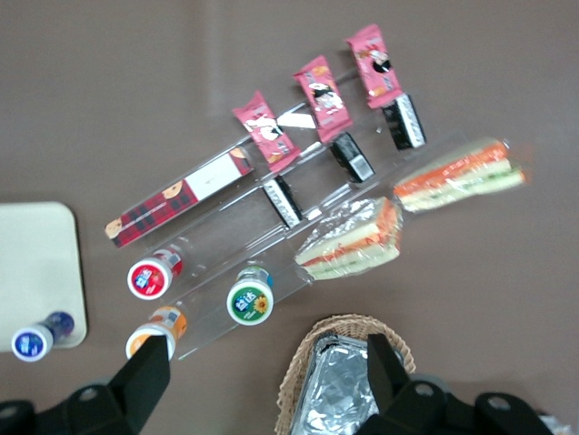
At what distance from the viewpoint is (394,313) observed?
0.666 meters

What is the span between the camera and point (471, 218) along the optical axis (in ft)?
2.132

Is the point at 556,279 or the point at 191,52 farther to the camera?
the point at 556,279

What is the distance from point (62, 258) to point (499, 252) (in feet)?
2.667

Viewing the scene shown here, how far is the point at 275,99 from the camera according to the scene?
618 millimetres

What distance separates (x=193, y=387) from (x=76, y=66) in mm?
618

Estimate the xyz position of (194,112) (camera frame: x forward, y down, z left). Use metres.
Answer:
(0.616, -0.185, 0.166)

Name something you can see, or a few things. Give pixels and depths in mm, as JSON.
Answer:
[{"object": "foil container", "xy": [338, 390], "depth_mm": 620}, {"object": "cream tray", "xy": [34, 262], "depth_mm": 634}, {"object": "sandwich", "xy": [462, 172], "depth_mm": 419}]

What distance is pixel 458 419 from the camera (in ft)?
0.299

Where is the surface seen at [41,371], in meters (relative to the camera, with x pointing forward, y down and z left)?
(0.659, 0.291, 0.468)

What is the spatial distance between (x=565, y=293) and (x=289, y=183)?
0.579 meters

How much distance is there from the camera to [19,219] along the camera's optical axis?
626mm

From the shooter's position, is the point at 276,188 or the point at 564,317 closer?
the point at 276,188

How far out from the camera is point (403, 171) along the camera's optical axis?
63.5 centimetres

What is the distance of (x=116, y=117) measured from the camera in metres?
0.614

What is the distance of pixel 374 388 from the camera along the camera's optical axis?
12.4cm

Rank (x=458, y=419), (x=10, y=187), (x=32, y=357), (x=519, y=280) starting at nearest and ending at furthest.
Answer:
(x=458, y=419) → (x=32, y=357) → (x=10, y=187) → (x=519, y=280)

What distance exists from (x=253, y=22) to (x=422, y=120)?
1.130ft
